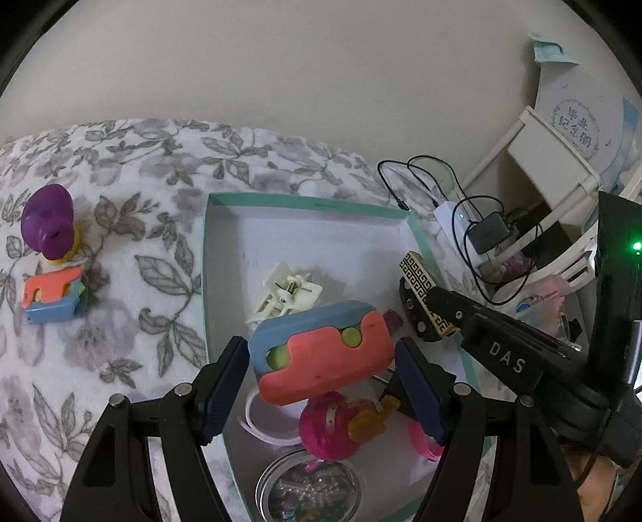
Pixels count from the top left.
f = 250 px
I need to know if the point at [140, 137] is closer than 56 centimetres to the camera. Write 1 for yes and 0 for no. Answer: 1
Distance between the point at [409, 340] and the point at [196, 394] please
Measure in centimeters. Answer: 9.3
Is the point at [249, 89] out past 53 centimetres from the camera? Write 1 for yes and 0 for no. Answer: 0
